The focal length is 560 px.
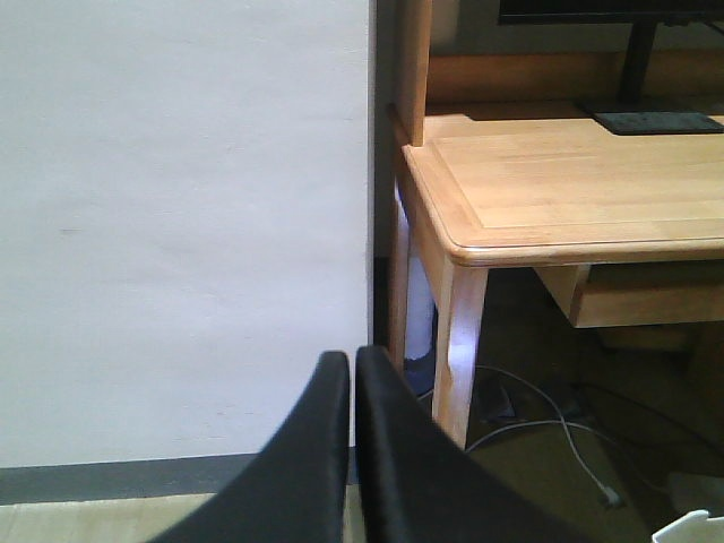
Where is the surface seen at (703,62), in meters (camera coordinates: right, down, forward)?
(0.626, -0.329, 1.002)

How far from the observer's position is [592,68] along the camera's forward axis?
991 millimetres

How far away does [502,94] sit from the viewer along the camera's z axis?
1004 millimetres

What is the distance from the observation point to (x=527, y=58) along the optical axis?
38.43 inches

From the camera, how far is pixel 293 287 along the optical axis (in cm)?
91.8

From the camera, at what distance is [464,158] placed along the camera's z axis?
769 millimetres

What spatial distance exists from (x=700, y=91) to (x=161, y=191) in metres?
0.952

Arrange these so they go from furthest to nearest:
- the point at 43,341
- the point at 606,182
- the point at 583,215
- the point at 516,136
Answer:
the point at 43,341, the point at 516,136, the point at 606,182, the point at 583,215

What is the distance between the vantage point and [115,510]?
3.611ft

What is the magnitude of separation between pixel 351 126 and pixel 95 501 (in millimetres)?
905

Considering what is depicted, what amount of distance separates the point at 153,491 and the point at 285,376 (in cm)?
39.2

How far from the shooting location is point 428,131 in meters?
0.876

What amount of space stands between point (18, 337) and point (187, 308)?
0.282 metres

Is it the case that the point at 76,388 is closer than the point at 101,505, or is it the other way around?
the point at 76,388

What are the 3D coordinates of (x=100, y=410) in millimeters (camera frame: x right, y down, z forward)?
(-451, 292, 1021)

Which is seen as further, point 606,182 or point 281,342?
point 281,342

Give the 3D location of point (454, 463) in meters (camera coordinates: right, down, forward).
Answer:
(0.014, 0.029, 0.076)

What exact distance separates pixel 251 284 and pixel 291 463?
2.783 ft

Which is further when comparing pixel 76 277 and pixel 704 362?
pixel 704 362

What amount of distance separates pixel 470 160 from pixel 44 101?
570 millimetres

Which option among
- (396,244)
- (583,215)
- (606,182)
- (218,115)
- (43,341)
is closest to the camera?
(583,215)

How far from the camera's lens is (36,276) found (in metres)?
0.875

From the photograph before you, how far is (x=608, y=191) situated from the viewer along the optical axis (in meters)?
0.672
